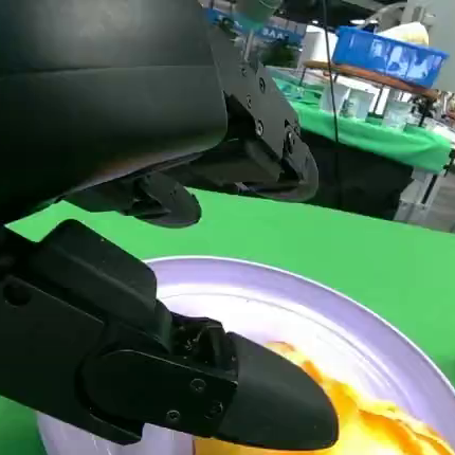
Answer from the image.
What does the blue crate measure lengthwise? Reply in plain English.
It measures roughly 22.2 centimeters.
For the log: distance between the blue crate located at x=414, y=64 and the plate located at x=261, y=302? Reply in plain English.
Straight line: 81.9 centimeters.
Who's farther from the camera here, the plate or the blue crate? Reply in plain English.
The blue crate is the more distant one.
